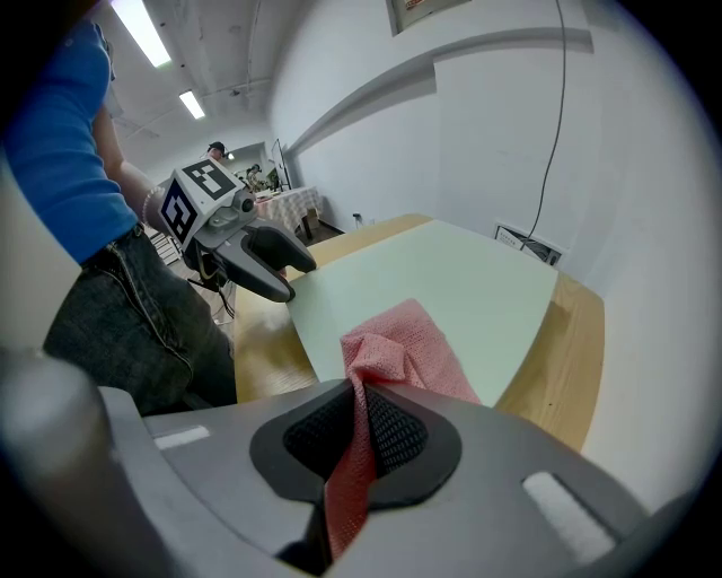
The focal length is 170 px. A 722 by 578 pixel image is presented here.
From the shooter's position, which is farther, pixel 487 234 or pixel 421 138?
pixel 421 138

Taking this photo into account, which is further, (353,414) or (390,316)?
(390,316)

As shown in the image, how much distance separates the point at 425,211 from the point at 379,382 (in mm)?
1163

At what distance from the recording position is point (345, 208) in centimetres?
197.1

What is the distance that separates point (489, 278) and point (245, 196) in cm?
30.6

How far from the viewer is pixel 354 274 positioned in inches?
8.53

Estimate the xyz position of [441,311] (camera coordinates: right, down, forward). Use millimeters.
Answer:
(80, 17, 154)

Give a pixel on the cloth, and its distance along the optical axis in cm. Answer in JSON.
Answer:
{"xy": [402, 344], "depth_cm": 12.2}

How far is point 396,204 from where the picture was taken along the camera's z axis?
1218 mm

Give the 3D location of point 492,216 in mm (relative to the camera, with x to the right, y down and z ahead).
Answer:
(586, -335, 595)

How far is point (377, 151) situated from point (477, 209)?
93.8cm

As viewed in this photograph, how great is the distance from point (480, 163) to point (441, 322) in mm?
810

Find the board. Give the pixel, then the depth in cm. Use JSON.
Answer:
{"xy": [452, 281], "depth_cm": 17.8}

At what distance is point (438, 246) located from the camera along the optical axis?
0.799ft

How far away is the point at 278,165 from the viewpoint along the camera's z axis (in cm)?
303.7

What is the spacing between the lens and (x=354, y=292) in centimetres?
19.0

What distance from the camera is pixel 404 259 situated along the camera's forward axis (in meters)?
0.228

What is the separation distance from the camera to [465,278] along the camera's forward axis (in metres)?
0.180

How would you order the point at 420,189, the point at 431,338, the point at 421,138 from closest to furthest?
the point at 431,338
the point at 421,138
the point at 420,189
